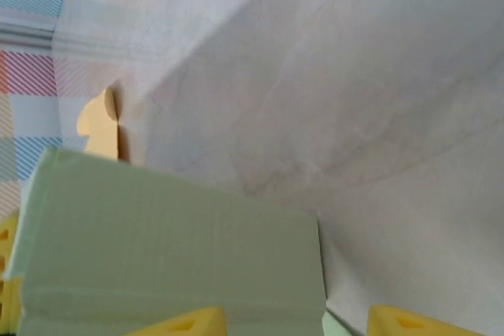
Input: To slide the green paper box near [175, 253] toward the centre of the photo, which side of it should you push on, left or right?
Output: left
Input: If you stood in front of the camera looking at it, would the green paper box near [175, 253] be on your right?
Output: yes
